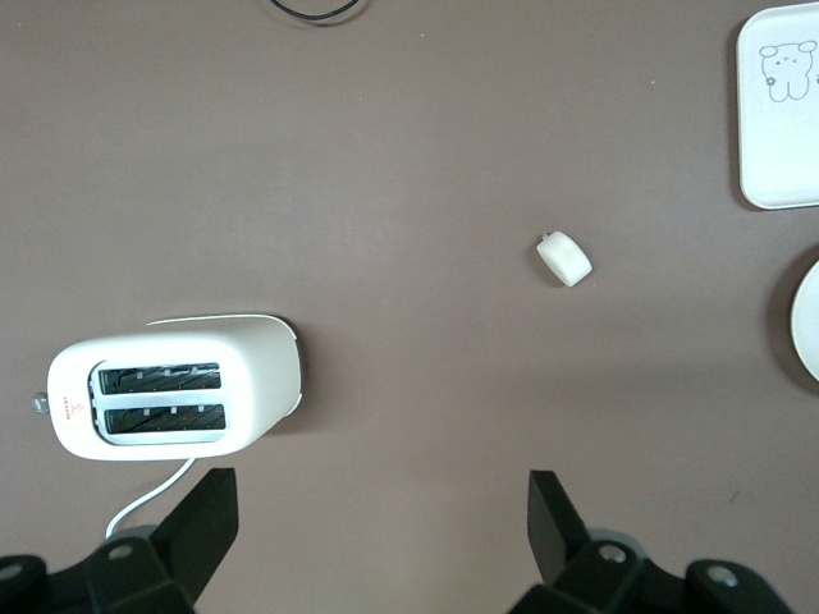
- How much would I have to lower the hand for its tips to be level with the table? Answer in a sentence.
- The drop is 46.1 centimetres.
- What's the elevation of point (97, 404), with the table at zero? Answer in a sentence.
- Its height is 15.4 centimetres.
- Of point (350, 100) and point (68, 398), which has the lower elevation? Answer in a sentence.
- It's point (350, 100).
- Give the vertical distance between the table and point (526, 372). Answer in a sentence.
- It's 0.0 centimetres up.
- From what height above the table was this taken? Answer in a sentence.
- The camera is at 61.8 centimetres.
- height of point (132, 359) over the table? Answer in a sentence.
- Its height is 15.8 centimetres.
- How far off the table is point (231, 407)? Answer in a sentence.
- It's 16.3 centimetres up.
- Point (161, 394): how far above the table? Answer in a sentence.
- It's 13.6 centimetres up.
